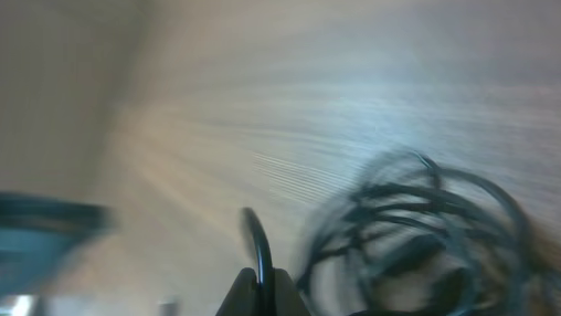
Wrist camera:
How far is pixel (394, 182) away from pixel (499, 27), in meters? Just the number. 0.095
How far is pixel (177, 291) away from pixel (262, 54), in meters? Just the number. 0.257
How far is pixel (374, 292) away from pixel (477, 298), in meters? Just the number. 0.053
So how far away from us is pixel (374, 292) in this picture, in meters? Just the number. 0.198
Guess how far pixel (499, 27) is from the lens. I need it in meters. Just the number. 0.182
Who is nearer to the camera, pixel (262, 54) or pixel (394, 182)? pixel (394, 182)
